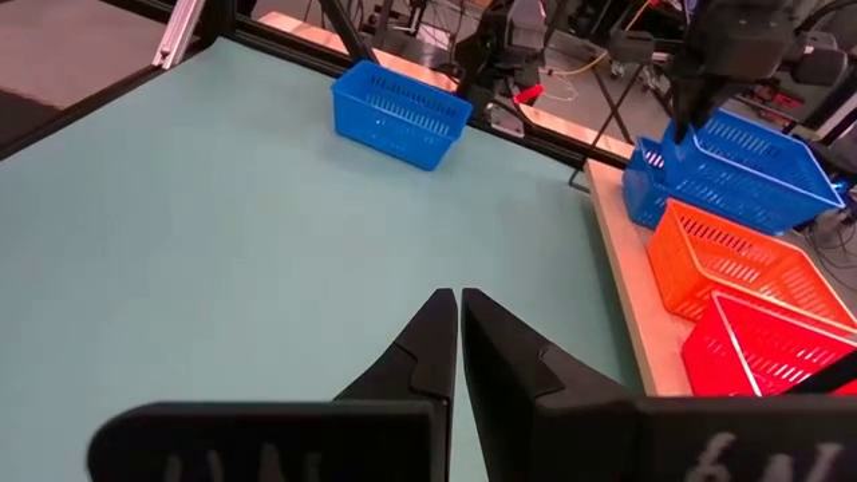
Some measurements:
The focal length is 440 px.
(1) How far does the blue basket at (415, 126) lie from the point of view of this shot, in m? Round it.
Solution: About 0.47 m.
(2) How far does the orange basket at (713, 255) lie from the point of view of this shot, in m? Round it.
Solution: About 0.44 m.
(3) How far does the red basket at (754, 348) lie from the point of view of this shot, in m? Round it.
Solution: About 0.34 m.
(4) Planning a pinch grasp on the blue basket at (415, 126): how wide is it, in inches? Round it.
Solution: About 6 in.
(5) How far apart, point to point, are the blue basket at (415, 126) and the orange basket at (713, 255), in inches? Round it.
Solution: About 13 in.
